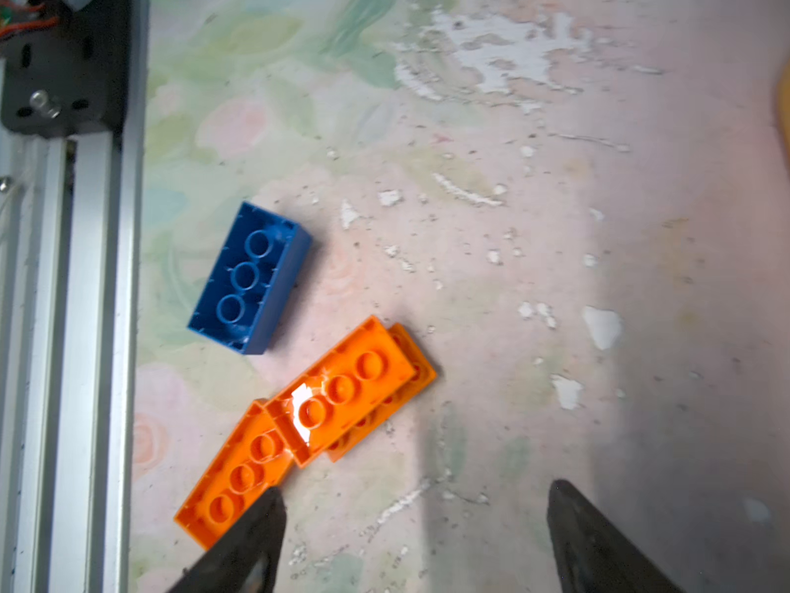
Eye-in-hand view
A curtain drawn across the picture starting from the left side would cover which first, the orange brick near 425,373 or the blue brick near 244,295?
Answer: the blue brick
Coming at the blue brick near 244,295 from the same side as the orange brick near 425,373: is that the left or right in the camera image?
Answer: right
